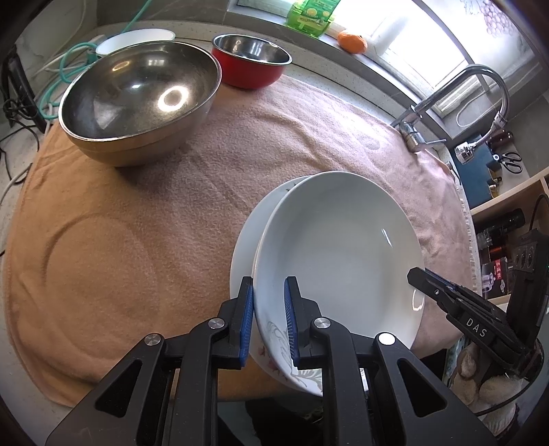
Query: Is the red bowl at 252,65 less than 30 centimetres away from where the picture was taken? (yes/no)
Result: yes
Query: Is pixel 305,300 less than 4 centimetres away from where the picture was taken? (yes/no)
Result: no
Query: Is pixel 248,297 less than 4.6 centimetres away from where the picture was taken? (yes/no)
Result: no
